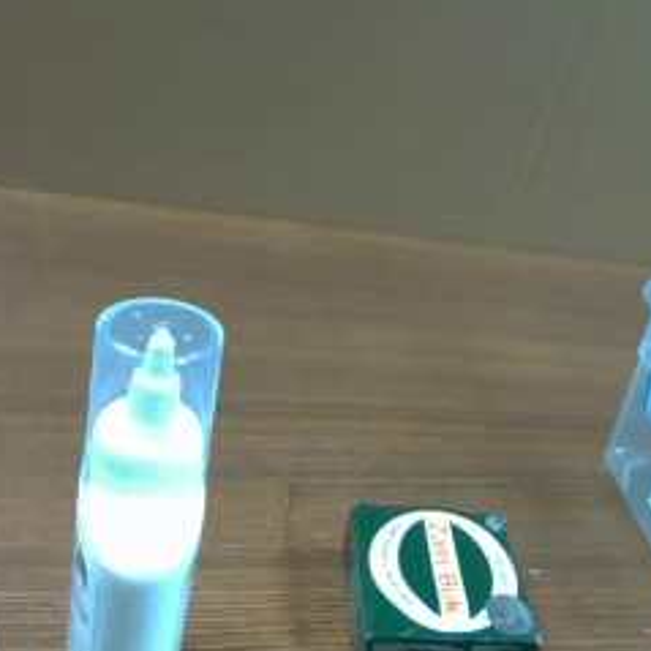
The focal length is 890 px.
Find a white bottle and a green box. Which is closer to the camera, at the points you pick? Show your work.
White bottle: at (143, 467), depth ≈ 20.3 cm
Green box: at (448, 633), depth ≈ 29.9 cm
Comparison: 20.3 < 29.9
Closer: white bottle
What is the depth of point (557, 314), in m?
0.590
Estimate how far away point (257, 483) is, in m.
0.377
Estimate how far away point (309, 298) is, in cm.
52.9
